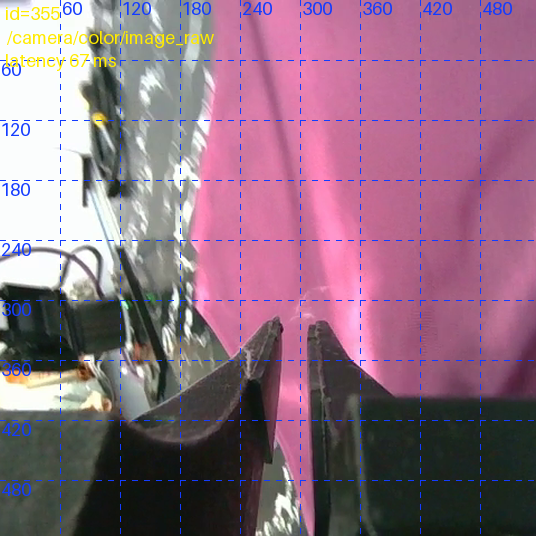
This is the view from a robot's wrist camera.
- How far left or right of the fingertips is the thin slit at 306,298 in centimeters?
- right by 0.4 cm
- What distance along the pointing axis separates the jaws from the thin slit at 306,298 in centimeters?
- ~5.5 cm
